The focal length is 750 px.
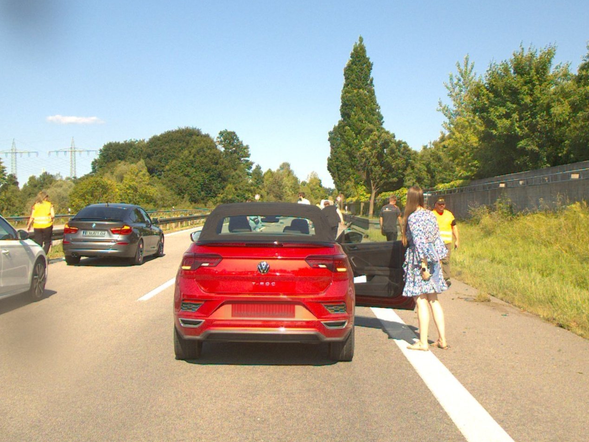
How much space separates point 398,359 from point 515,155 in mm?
25308

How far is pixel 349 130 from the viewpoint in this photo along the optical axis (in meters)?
63.9

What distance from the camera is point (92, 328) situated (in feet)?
30.6

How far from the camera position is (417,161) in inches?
2043

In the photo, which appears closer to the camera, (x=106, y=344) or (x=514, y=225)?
(x=106, y=344)

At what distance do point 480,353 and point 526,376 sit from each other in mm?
998

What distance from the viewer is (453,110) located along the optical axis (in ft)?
144

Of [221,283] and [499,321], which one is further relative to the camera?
[499,321]

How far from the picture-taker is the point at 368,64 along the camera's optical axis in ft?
213

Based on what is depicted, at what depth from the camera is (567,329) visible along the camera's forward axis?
31.5 ft

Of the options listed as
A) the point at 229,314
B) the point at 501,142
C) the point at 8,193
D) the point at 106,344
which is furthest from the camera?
the point at 8,193

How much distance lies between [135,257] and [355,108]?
156 feet

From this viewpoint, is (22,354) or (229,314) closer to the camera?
(229,314)

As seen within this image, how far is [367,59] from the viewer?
64940 millimetres

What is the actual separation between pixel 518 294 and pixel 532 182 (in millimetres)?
15081

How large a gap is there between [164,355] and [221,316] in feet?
3.85

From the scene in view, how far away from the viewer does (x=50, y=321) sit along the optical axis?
982 centimetres

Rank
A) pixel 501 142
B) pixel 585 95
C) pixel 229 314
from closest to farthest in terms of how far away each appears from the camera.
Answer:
pixel 229 314, pixel 585 95, pixel 501 142

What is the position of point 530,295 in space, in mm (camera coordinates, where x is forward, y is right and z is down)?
(12220, 3850, 1161)

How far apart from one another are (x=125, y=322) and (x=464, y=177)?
32817 millimetres

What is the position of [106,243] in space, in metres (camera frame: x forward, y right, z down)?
(17.75, -4.44, 0.50)

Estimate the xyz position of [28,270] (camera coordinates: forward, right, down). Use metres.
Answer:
(11.17, -3.97, 0.70)

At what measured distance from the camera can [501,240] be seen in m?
24.3
